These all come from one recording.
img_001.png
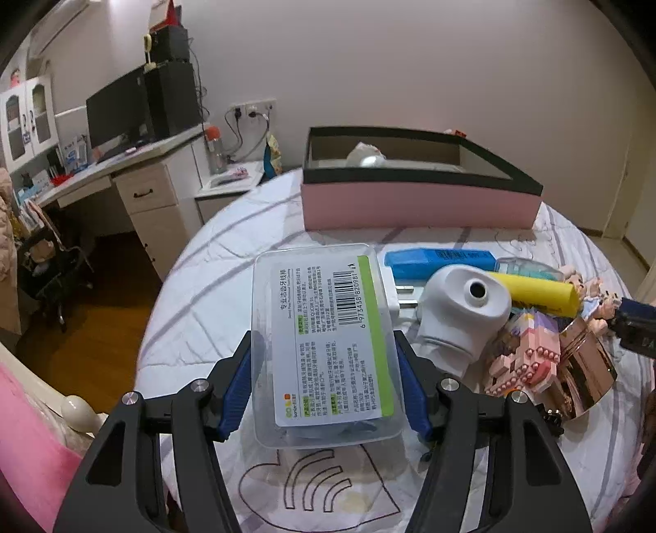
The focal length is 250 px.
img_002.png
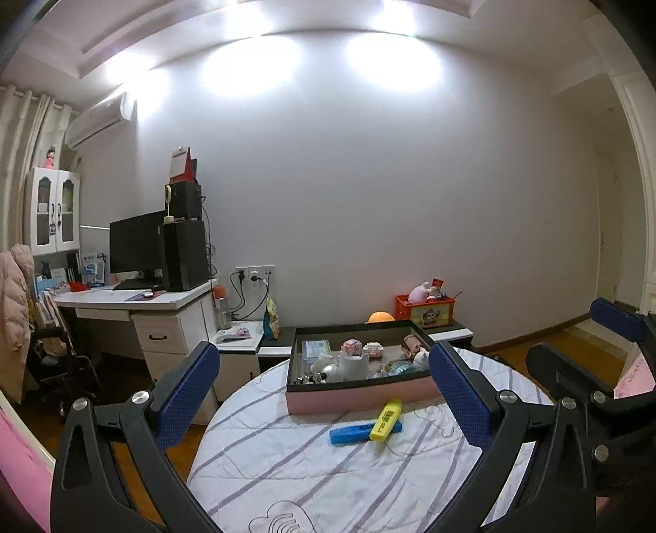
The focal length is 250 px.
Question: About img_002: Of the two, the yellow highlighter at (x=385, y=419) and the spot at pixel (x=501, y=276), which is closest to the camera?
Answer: The yellow highlighter at (x=385, y=419) is nearer the lens.

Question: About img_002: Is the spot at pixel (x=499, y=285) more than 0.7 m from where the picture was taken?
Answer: Yes

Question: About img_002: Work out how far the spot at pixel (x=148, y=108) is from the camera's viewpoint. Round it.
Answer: The depth is 1.32 m.

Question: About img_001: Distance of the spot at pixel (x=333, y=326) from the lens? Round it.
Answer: The depth is 0.09 m.

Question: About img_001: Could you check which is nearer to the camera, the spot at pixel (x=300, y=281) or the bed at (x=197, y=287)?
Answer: The closer one is the spot at pixel (x=300, y=281).

